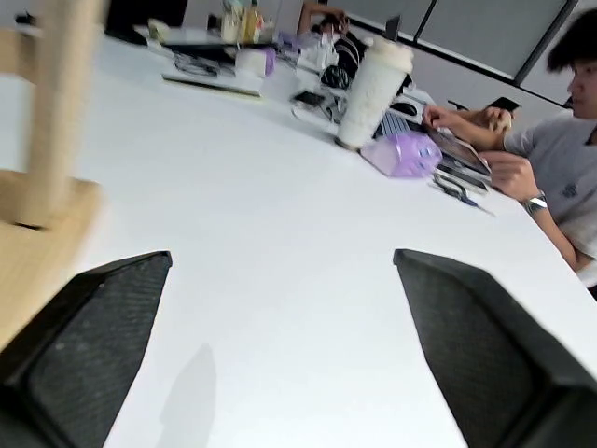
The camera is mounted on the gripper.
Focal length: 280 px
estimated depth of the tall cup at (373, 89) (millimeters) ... 483
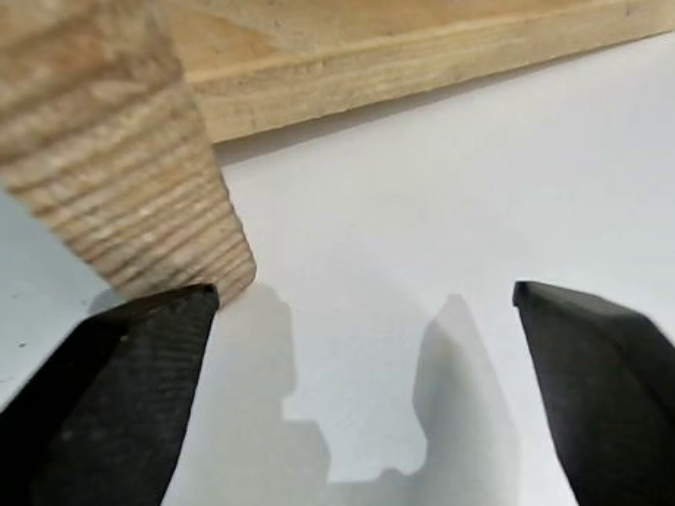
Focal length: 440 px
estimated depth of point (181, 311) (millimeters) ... 86
